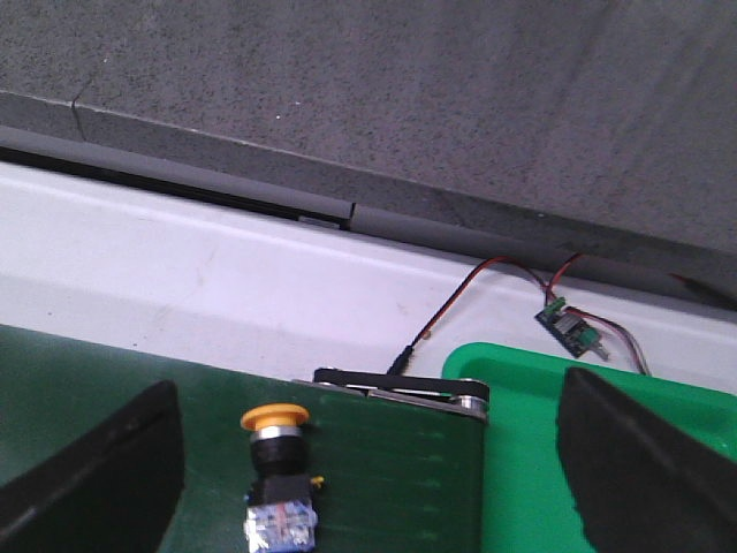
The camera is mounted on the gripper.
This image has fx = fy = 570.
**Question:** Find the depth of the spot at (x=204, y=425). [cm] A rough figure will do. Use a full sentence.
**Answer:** The picture puts the spot at (x=204, y=425) at a depth of 34 centimeters.

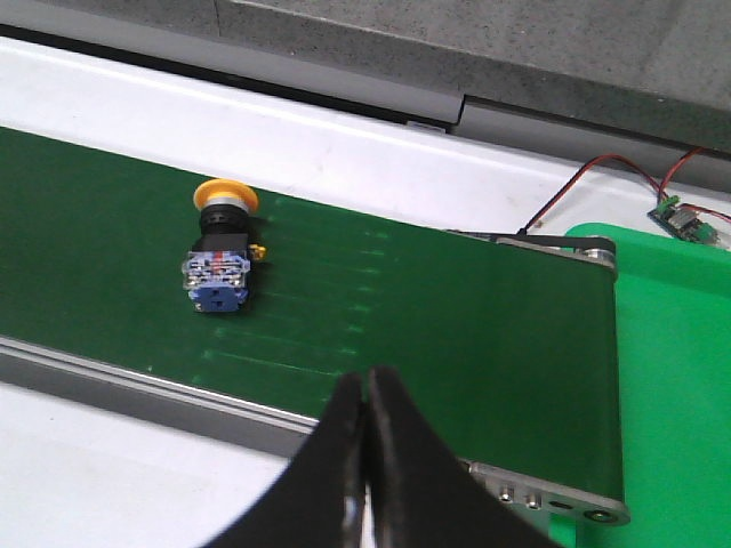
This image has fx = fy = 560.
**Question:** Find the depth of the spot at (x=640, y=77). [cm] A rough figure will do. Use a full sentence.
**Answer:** The picture puts the spot at (x=640, y=77) at a depth of 46 centimeters.

